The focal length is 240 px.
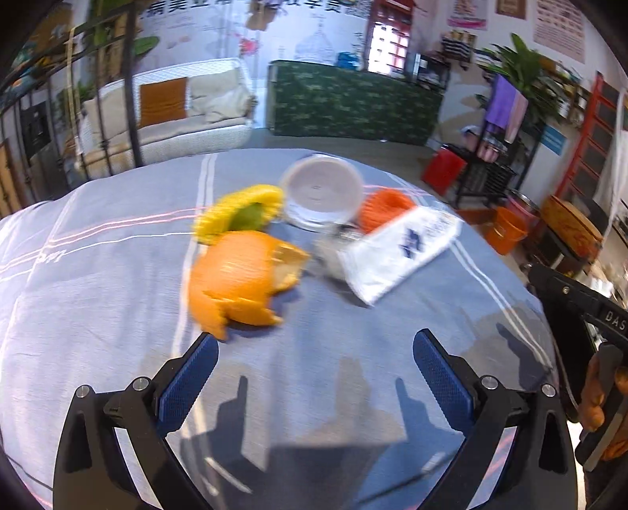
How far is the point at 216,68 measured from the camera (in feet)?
4.068

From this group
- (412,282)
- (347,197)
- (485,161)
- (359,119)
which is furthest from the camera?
(359,119)

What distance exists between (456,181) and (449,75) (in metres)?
1.810

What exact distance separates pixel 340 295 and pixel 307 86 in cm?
223.4

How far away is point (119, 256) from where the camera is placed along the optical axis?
0.698 ft

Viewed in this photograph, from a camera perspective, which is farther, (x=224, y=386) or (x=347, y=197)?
(x=347, y=197)

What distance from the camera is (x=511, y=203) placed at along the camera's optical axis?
4.823 feet

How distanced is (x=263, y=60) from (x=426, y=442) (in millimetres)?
2756

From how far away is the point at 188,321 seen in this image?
0.572ft

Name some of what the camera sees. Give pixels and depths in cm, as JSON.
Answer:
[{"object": "orange scrap", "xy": [384, 210], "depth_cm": 27.0}, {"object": "white printed wrapper", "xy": [398, 251], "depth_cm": 22.6}, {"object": "yellow-green peel", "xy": [240, 214], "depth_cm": 23.0}, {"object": "orange peel", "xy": [240, 283], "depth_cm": 16.5}]

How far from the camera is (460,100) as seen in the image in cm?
199.1

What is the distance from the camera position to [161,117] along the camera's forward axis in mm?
1242

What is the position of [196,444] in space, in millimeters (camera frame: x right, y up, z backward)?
(-75, -118, -106)

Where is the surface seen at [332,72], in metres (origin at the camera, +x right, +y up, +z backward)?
(0.162, 1.673, -1.773)

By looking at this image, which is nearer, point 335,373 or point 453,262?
point 335,373

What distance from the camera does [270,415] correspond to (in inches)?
5.07

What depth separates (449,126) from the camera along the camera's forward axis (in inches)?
88.36

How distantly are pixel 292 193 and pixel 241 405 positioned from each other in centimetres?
21.9
